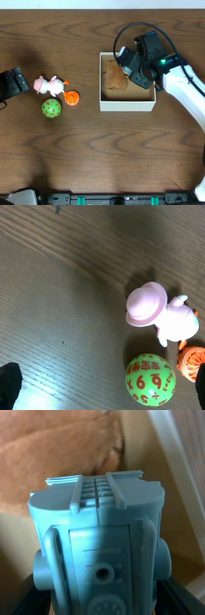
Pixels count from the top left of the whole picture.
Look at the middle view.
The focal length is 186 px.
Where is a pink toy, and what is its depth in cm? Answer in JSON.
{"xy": [161, 313], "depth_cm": 22.8}
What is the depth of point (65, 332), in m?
0.268
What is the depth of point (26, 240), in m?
0.265
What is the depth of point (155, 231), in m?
0.293
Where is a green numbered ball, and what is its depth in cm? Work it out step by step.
Pixel: (150, 380)
Edges: (124, 380), (175, 380)
Size in pixels = 175 - 124 = 51 px
Real size ≈ 6.3 cm
Distance from the camera = focal length · real size / size in pixels = 186 · 6.3 / 51 = 23.0 cm
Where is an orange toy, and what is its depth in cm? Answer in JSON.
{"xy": [194, 361], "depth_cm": 26.9}
